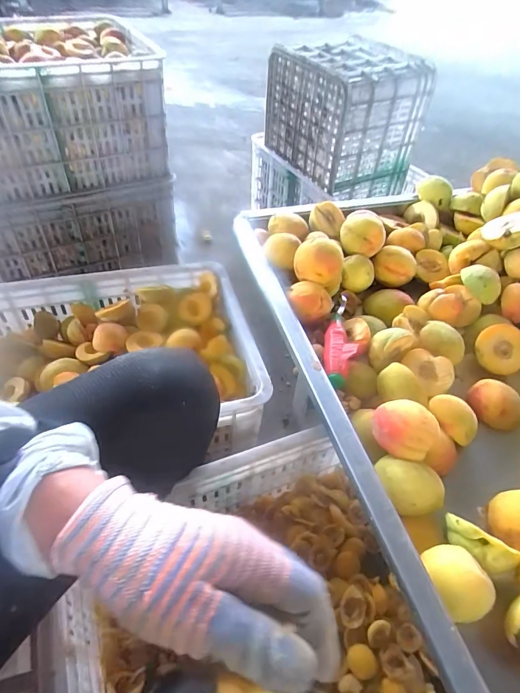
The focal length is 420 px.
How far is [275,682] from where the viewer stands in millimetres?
189

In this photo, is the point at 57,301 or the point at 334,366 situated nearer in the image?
the point at 334,366

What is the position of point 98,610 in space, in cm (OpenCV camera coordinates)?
(-23.3, 38.1, 61.7)

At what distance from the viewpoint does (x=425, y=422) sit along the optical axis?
15.34 inches

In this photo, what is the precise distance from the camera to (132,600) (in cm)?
19.5

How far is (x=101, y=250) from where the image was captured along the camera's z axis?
1107 millimetres

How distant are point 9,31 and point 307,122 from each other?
743 mm

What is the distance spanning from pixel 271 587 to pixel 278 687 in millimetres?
39

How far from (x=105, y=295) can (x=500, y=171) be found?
0.74 m

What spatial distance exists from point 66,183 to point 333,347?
819 millimetres

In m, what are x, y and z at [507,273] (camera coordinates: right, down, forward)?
(0.347, -0.103, 0.580)

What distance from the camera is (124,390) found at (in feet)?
1.26

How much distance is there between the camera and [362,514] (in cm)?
62.4

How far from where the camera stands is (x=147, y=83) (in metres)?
0.94

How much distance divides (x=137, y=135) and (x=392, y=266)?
30.04 inches

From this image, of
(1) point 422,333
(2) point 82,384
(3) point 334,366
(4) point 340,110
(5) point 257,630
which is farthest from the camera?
(4) point 340,110

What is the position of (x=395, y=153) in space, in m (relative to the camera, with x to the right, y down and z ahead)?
(0.385, -0.548, 1.168)

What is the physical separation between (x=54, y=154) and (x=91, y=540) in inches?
38.49

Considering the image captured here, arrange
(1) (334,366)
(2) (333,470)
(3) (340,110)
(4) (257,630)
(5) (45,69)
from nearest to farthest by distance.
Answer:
(4) (257,630) < (1) (334,366) < (2) (333,470) < (5) (45,69) < (3) (340,110)

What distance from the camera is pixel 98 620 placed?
0.61 metres

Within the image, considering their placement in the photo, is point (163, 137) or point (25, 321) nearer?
point (25, 321)

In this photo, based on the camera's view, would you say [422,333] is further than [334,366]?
Yes

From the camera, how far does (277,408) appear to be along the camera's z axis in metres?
0.98
